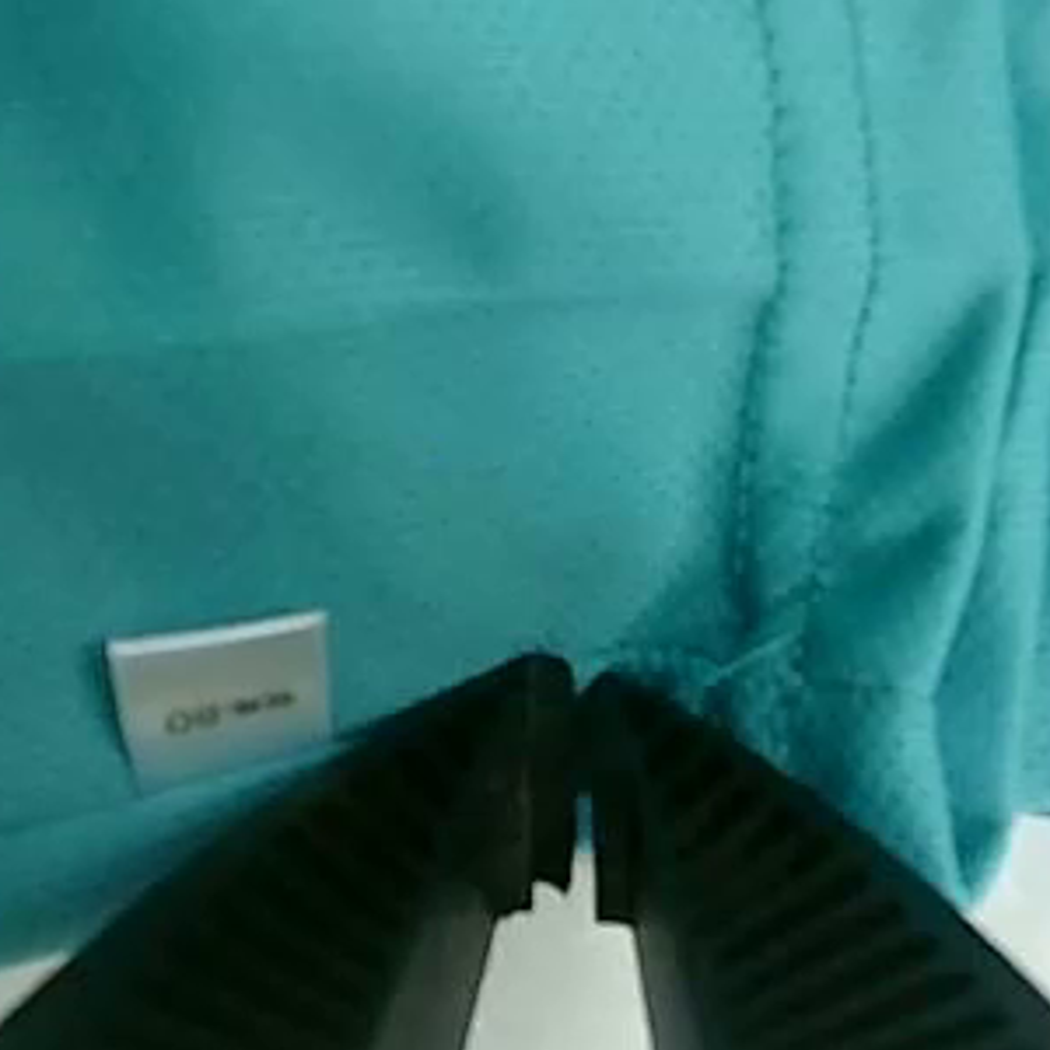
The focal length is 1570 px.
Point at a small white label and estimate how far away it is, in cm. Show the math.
Location: (225, 694)
Edge pixels: (116, 717), (327, 685)
Size in pixels = sqrt((327 - 116)^2 + (717 - 685)^2) = 213 px
Physical size: about 1.6 cm
Depth = focal length * physical size / size in pixels = 1570 * 1.6 / 213 = 11.8 cm
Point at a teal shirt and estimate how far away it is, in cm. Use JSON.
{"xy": [274, 176], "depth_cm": 11.1}
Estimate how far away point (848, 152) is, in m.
0.11
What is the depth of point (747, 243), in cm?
11.4
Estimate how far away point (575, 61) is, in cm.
11.0
